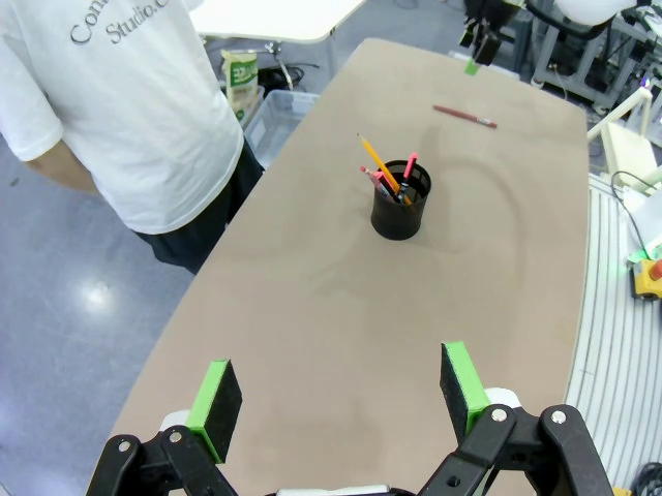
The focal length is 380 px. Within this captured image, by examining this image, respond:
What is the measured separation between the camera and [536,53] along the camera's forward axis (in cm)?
206.5

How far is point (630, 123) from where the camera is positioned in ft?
5.850

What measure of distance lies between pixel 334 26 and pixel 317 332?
84.8cm

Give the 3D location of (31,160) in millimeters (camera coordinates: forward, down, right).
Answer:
(454, -153, -487)

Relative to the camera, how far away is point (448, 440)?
0.448 m

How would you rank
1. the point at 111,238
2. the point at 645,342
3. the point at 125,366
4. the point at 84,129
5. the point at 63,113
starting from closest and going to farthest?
the point at 63,113
the point at 84,129
the point at 645,342
the point at 125,366
the point at 111,238

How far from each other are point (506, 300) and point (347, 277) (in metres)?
0.252

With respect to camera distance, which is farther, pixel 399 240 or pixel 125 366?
pixel 125 366

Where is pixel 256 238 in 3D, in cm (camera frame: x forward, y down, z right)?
(60.2, -2.7, -12.4)

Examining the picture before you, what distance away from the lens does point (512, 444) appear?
85 millimetres

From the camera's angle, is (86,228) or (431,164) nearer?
(431,164)

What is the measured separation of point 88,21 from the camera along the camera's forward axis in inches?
15.06

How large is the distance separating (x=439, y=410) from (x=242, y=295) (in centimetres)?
33.3

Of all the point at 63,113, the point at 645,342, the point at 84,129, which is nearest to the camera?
the point at 63,113

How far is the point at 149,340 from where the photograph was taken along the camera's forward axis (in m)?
1.494

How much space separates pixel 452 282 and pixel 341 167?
282 millimetres

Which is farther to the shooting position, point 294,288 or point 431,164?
point 431,164

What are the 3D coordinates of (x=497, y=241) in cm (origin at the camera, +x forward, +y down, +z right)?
(58.6, -2.3, 27.6)

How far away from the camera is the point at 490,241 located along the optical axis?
58.6 cm

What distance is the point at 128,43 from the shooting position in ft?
1.506

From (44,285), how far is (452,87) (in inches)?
83.88

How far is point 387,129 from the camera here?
2.320ft

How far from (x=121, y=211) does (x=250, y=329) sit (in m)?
0.421
